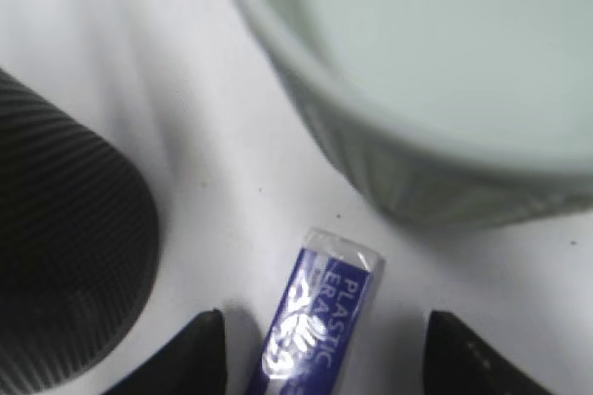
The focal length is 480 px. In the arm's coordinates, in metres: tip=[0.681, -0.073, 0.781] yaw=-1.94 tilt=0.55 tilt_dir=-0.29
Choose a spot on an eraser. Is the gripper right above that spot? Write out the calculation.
Eraser: at (313, 350)
Where the gripper would land: (322, 342)
Offset right in the picture ≈ -0.002 m
Offset up in the picture ≈ -0.002 m
Picture right, in the arm's axes = (cos(yaw), sin(yaw)) = (cos(-1.94), sin(-1.94)) = (-0.361, -0.933)
Picture up, in the arm's axes = (-sin(yaw), cos(yaw)) = (0.933, -0.361)
Move = offset right * picture right + offset up * picture up = -0.002 * (-0.361, -0.933) + (-0.002) * (0.933, -0.361) = (-0.001, 0.003) m
New position = tip + move = (0.681, -0.073) + (-0.001, 0.003) = (0.680, -0.070) m
Length of the move = sqrt((-0.001)^2 + 0.003^2) = 0.003 m
Lined up (within 0.02 m)? 0.003 < 0.02, so yes
